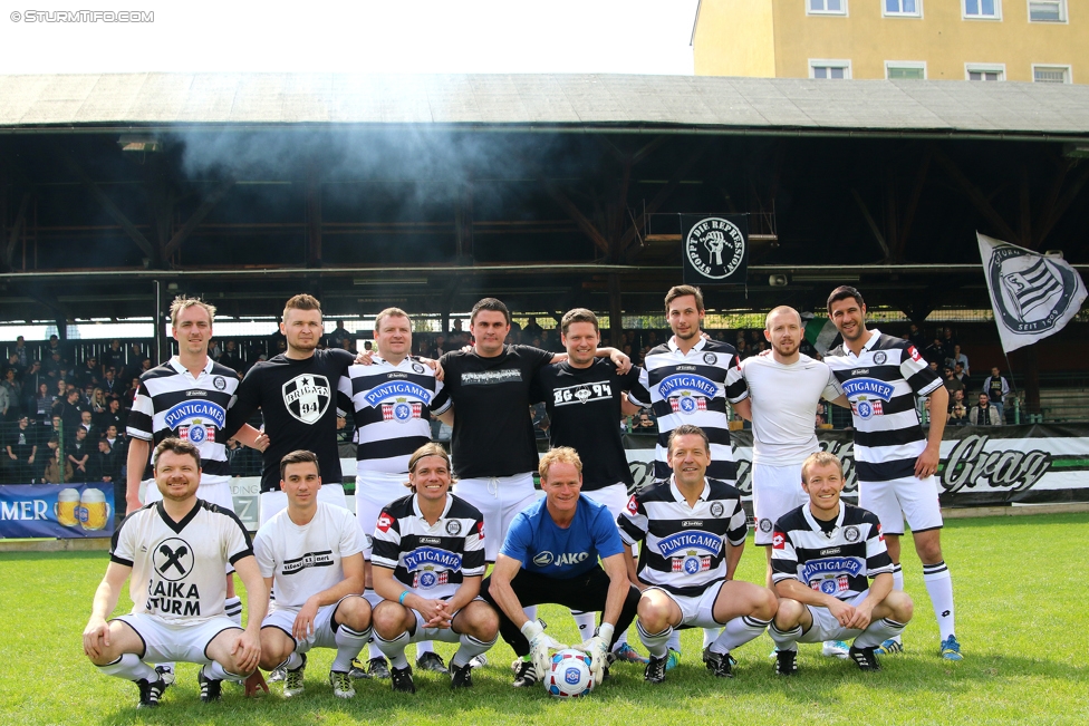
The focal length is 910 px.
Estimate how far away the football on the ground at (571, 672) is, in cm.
410.2
